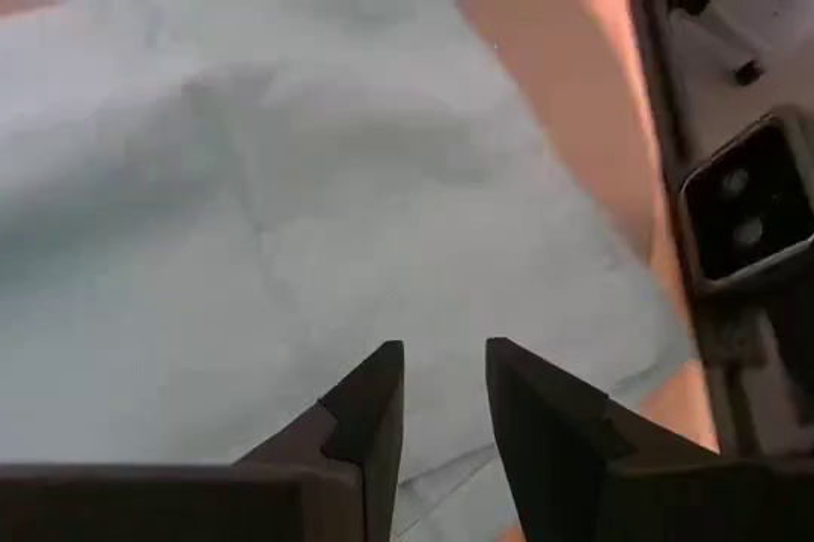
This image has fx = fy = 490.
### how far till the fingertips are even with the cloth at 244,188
About 2.6 in.

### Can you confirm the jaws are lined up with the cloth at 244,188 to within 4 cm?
Nope.

